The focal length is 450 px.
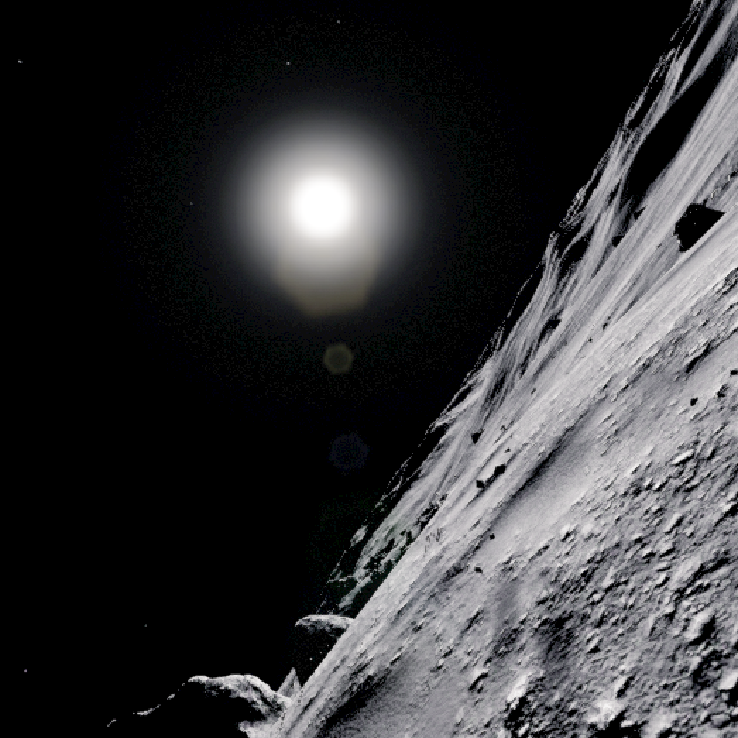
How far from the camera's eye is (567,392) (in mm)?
3561

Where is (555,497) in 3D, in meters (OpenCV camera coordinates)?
(0.79, 0.56, 1.94)

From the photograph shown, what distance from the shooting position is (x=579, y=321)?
1604 inches

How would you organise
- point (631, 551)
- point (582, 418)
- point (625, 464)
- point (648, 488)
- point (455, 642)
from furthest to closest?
point (582, 418), point (455, 642), point (625, 464), point (648, 488), point (631, 551)

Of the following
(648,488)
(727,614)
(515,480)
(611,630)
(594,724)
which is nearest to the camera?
(727,614)

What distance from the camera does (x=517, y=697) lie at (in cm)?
114

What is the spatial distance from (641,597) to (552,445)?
68.7 inches

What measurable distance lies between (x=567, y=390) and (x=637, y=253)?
115 ft

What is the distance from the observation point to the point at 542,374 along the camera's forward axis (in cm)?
4253

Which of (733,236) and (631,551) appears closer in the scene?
(631,551)

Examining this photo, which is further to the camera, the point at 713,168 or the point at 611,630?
the point at 713,168

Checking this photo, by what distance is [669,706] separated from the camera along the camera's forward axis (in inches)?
30.0

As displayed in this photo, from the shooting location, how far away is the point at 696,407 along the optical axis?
143 centimetres

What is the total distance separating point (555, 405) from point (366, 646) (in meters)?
2.29

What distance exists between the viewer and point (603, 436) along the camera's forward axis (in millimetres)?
1991

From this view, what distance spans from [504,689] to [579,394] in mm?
2253

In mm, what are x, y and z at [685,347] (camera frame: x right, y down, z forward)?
(1283, -73, 1929)

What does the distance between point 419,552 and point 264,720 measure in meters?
5.59

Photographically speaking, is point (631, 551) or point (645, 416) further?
point (645, 416)

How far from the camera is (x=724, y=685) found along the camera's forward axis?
27.9 inches

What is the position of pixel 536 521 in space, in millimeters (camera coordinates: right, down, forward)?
(709, 656, 1917)

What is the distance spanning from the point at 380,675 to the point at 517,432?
8.74 feet

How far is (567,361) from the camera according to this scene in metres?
32.6
